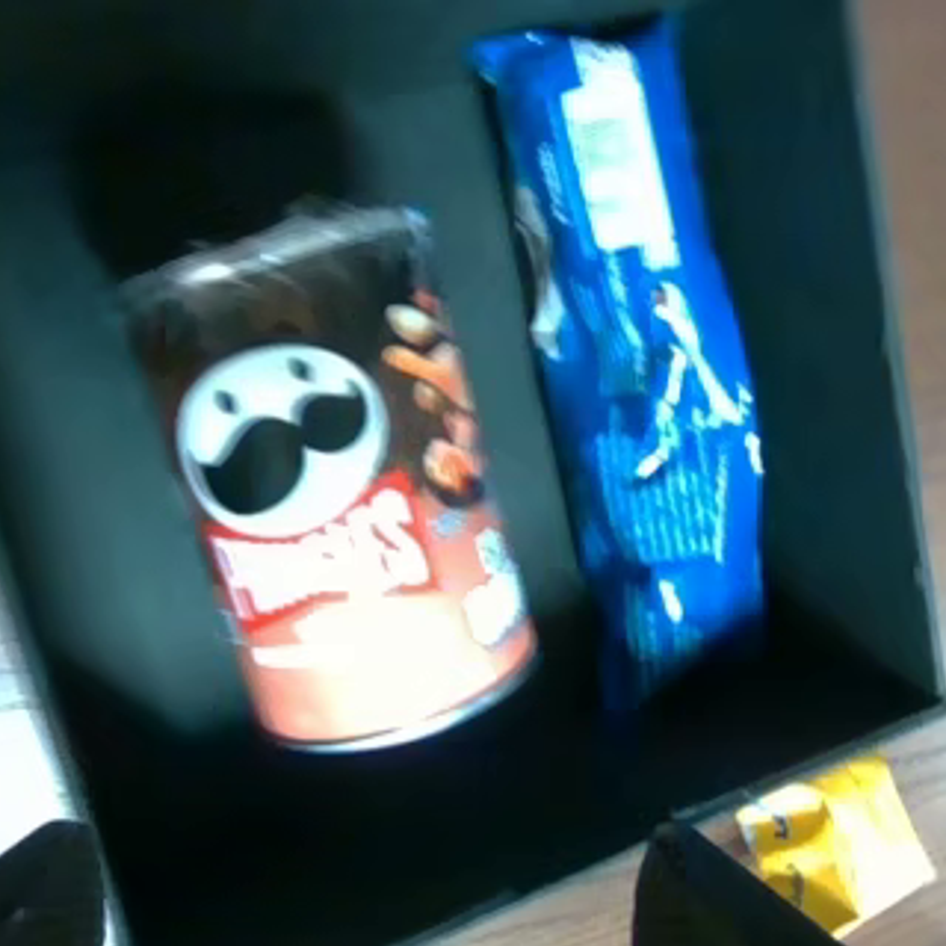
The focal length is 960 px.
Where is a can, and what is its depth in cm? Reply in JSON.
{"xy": [291, 338], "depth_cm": 17.9}
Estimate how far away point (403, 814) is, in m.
0.24
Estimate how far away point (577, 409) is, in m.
0.25
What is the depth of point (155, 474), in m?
0.24
